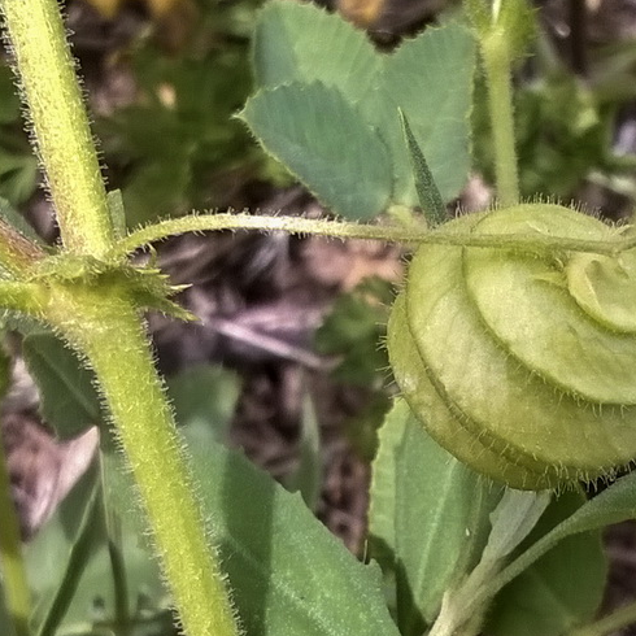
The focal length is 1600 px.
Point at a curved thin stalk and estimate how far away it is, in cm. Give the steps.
Pixel: (351, 232)
Endpoints: (125, 236), (619, 244)
Size in pixels = √((619 - 125)² + (244 - 236)²) = 494 px
Real size ≈ 2.2 cm
Distance = focal length · real size / size in pixels = 1600 · 2.2 / 494 = 7.1 cm
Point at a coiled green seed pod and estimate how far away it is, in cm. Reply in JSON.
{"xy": [535, 349], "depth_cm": 7.1}
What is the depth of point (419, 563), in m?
0.10
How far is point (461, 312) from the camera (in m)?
0.07
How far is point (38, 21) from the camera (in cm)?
7.9
